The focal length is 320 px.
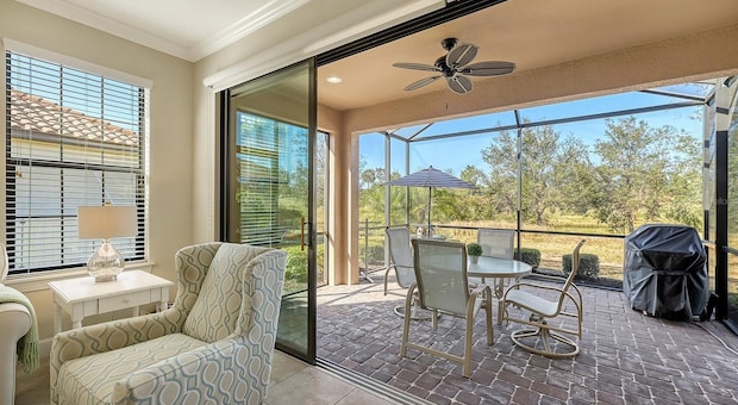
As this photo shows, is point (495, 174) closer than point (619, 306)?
No

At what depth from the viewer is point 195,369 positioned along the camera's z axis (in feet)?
4.89

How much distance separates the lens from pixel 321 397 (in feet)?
7.16

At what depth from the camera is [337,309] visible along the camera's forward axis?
416 cm

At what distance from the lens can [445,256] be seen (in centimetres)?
266

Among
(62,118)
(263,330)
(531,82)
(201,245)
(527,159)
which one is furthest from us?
(527,159)

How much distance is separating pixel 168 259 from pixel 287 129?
77.8 inches

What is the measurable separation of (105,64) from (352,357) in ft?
11.6

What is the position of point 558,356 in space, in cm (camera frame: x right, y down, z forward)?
(166, 135, 285)

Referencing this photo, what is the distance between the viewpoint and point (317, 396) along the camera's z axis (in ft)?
7.20

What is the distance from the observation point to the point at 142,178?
3290mm

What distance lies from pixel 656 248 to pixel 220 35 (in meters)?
5.49

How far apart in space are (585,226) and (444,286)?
4249mm

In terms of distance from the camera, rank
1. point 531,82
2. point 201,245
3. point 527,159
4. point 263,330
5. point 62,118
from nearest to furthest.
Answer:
point 263,330, point 201,245, point 62,118, point 531,82, point 527,159

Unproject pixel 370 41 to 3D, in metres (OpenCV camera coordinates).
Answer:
(0.01, -1.16, 2.31)

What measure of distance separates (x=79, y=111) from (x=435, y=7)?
10.4ft

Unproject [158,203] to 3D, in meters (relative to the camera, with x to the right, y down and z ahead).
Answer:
(-2.20, 0.01, 3.33)

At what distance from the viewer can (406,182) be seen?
4951 mm

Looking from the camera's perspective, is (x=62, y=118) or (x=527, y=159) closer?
(x=62, y=118)

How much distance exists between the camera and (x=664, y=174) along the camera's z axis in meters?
5.06

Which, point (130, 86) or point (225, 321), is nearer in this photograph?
point (225, 321)

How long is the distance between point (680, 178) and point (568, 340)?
3.69m

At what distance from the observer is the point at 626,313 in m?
4.08
